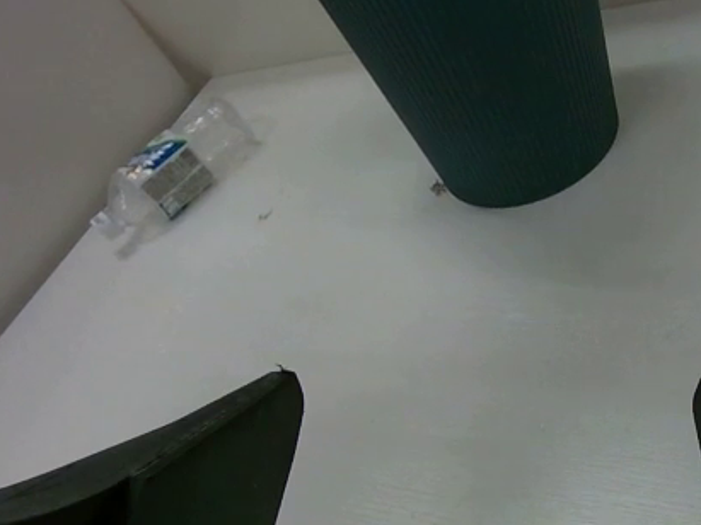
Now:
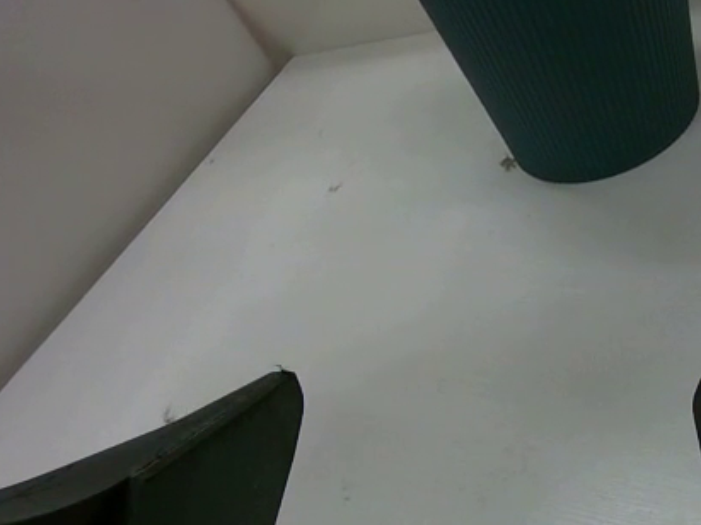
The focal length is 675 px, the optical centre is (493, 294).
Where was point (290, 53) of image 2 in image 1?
[208, 74]
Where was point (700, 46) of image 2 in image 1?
[617, 76]
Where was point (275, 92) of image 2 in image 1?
[195, 116]
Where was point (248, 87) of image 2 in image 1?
[165, 111]
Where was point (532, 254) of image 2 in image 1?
[468, 280]
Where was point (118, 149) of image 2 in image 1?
[29, 181]
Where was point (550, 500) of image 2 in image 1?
[499, 523]
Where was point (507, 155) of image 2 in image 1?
[437, 181]
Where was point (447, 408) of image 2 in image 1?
[394, 437]
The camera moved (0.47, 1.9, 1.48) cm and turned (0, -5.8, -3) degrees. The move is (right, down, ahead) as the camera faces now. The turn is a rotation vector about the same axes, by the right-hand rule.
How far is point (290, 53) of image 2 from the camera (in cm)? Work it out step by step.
In image 1: (208, 74)
Lens distortion: small
Corrected for the turn = (208, 74) rotated by (0, 5.8, 3) degrees = (297, 69)
Disparity in y = 69 - 53 = 16 px
Pixels from centre = 69 - 294 = -225 px
Depth = (focal length · move down - pixels from centre · move ahead) / disparity = (675 · 1.9 - (-225) · 1.48) / 16 = (1282.5 - (-333)) / 16 = 1615.5 / 16 = 101.0 cm
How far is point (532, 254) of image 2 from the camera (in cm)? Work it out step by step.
In image 1: (468, 280)
Lens distortion: small
Corrected for the turn = (468, 280) rotated by (0, 5.8, 3) degrees = (537, 280)
Disparity in y = 280 - 254 = 26 px
Pixels from centre = 280 - 294 = -14 px
Depth = (focal length · move down - pixels from centre · move ahead) / disparity = (675 · 1.9 - (-14) · 1.48) / 26 = (1282.5 - (-20.72)) / 26 = 1303.22 / 26 = 50.1 cm
